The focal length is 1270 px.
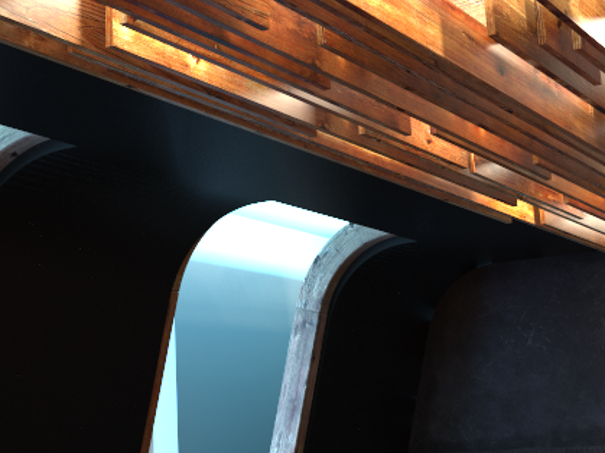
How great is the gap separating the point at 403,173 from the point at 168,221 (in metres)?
1.42

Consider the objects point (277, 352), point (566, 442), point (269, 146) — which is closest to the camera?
point (269, 146)

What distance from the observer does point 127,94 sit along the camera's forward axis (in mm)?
4417

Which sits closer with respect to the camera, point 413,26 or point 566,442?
point 413,26

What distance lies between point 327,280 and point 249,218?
5.99 ft

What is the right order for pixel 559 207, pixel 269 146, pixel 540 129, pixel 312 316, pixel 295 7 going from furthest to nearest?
pixel 312 316 > pixel 559 207 > pixel 269 146 > pixel 540 129 > pixel 295 7

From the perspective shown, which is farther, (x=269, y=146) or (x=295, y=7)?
(x=269, y=146)

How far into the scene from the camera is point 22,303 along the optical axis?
5722 mm

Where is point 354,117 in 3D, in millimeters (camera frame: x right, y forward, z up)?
(183, 4464, 387)

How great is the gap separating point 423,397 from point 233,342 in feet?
4.80

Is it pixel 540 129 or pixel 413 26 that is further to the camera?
pixel 540 129

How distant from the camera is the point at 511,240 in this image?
816 centimetres

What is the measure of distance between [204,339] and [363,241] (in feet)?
5.43

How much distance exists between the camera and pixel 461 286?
31.0 feet

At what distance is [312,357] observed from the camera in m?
8.11

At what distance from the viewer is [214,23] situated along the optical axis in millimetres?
3354

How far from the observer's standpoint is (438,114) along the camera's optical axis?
4.58 m

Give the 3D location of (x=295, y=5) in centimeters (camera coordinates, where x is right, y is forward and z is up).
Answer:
(-2, 329, 58)

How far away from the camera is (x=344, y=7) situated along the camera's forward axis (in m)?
3.37

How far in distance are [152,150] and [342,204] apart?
1.61m

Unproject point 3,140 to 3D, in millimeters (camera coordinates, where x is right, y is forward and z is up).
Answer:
(-1233, 5175, 355)

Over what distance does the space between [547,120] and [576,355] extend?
15.3ft

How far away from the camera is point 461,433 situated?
9305mm
